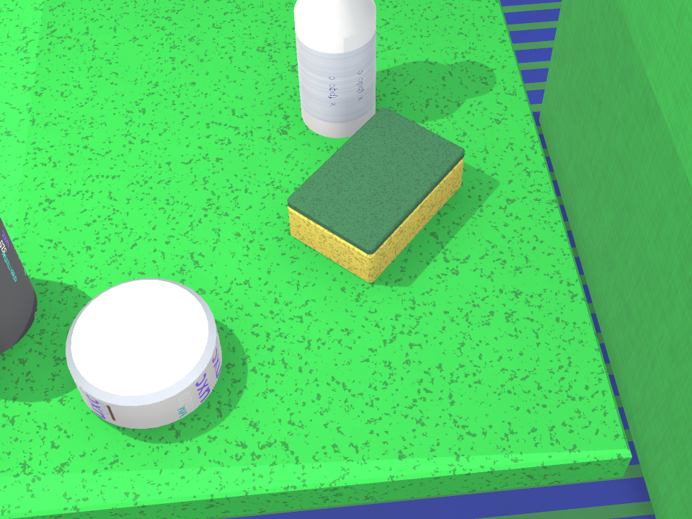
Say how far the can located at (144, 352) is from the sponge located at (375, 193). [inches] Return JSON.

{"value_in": 6.8}

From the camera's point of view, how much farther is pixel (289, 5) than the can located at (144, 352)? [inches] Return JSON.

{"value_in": 8.9}

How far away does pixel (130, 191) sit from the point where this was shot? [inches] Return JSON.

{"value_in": 26.6}

